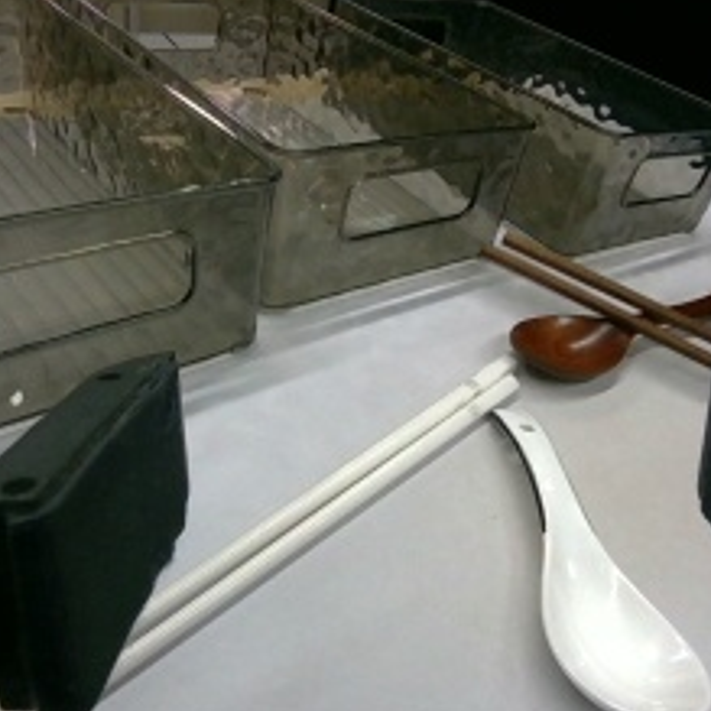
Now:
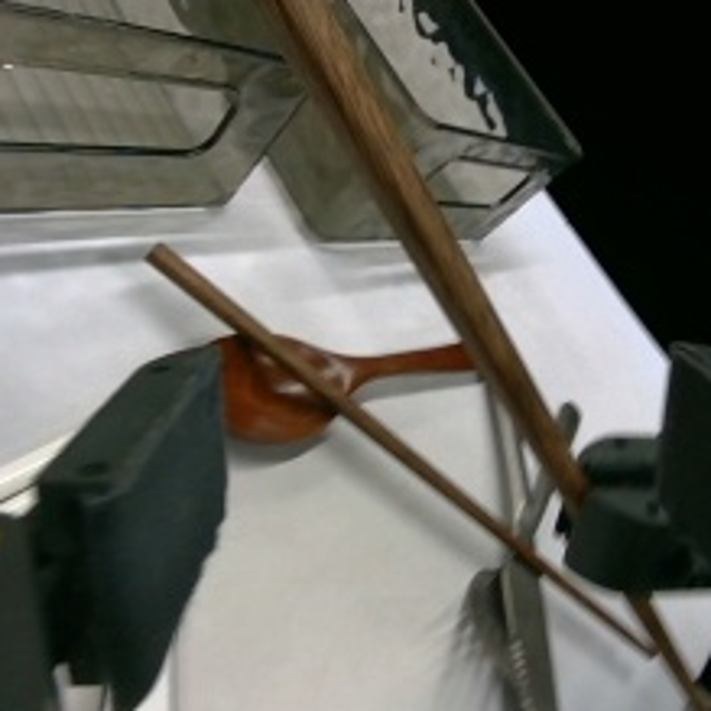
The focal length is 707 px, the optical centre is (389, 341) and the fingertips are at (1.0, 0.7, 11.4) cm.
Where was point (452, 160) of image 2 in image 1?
[643, 161]
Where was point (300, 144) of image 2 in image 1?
[527, 196]
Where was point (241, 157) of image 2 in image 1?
[491, 213]
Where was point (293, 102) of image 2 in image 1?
[515, 161]
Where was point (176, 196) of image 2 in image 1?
[458, 253]
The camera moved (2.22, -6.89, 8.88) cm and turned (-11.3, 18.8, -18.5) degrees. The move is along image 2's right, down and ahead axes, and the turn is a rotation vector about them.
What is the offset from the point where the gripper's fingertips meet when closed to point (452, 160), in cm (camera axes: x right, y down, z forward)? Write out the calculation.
Same point in image 1: (643, 161)
Lens distortion: small
Corrected for the turn = (643, 161) rotated by (11.3, -18.8, 18.5) degrees = (476, 78)
Disparity in y = 78 - 160 = -82 px
Pixels from centre = 78 - 341 = -263 px
Depth = (focal length · move down - pixels from centre · move ahead) / disparity = (707 · (-6.89) - (-263) · 8.88) / (-82) = (-4871.23 - (-2335.44)) / (-82) = -2535.79 / (-82) = 30.9 cm
Right of the camera = (x - centre x) · depth / focal length = (452 - 389) · 30.9 / 707 = 2.8 cm
Down from the camera = (y - centre y) · depth / focal length = (160 - 341) · 30.9 / 707 = -7.9 cm
From the fingertips = (right, down, depth) - fingertips = (2.8, -7.9, 30.9) - (1.0, 0.7, 11.4) = (1.8, -8.6, 19.5) cm
Is that point where the fingertips would close? no
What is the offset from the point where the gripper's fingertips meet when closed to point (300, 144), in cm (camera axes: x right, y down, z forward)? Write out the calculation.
Same point in image 1: (527, 196)
Lens distortion: small
Corrected for the turn = (527, 196) rotated by (11.3, -18.8, 18.5) degrees = (361, 65)
Disparity in y = 65 - 144 = -79 px
Pixels from centre = 65 - 341 = -276 px
Depth = (focal length · move down - pixels from centre · move ahead) / disparity = (707 · (-6.89) - (-276) · 8.88) / (-79) = (-4871.23 - (-2450.88)) / (-79) = -2420.35 / (-79) = 30.6 cm
Right of the camera = (x - centre x) · depth / focal length = (300 - 389) · 30.6 / 707 = -3.9 cm
Down from the camera = (y - centre y) · depth / focal length = (144 - 341) · 30.6 / 707 = -8.5 cm
From the fingertips = (right, down, depth) - fingertips = (-3.9, -8.5, 30.6) - (1.0, 0.7, 11.4) = (-4.9, -9.2, 19.2) cm
Is that point where the fingertips would close? no
